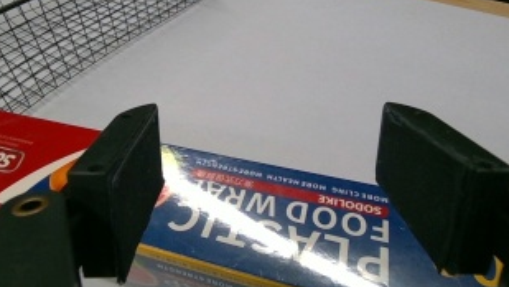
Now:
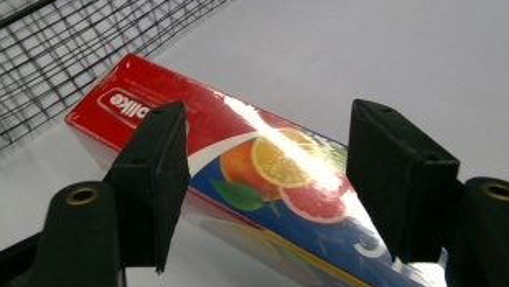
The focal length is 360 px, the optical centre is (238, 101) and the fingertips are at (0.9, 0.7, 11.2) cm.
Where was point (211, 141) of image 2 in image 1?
[43, 164]
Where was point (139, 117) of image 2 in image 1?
out of view
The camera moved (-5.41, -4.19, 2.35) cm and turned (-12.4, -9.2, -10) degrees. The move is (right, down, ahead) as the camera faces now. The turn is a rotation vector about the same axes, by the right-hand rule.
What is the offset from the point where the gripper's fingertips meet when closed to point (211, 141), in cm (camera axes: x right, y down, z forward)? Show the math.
Same point in image 1: (43, 164)
Lens distortion: small
With the camera's turn undone = (43, 164) rotated by (12.4, 9.2, 10) degrees = (112, 57)
Disparity in x = 112 − 211 = -99 px
Pixels from centre = 112 − 238 = -126 px
Depth = (focal length × move right − pixels from centre × move ahead) / disparity = (360 × (-5.41) − (-126) × 2.35) / (-99) = (-1947.6 − (-296.1)) / (-99) = -1651.5 / (-99) = 16.7 cm
Right of the camera = (x − centre x) × depth / focal length = (211 − 238) × 16.7 / 360 = -1.3 cm
Down from the camera = (y − centre y) × depth / focal length = (141 − 101) × 16.7 / 360 = 1.9 cm
From the fingertips = (right, down, depth) − fingertips = (-1.3, 1.9, 16.7) − (0.9, 0.7, 11.2) = (-2.2, 1.2, 5.5) cm
Between the fingers? no
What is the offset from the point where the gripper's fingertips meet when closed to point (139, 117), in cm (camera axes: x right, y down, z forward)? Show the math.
Same point in image 1: out of view, so can't triangulate
Estimated depth ≈ 17.6 cm
Right of the camera = (x − centre x) × depth / focal length = (139 − 238) × 17.6 / 360 = -4.8 cm
Down from the camera = (y − centre y) × depth / focal length = (117 − 101) × 17.6 / 360 = 0.8 cm
From the fingertips = (right, down, depth) − fingertips = (-4.8, 0.8, 17.6) − (0.9, 0.7, 11.2) = (-5.7, 0.1, 6.4) cm
Between the fingers? no
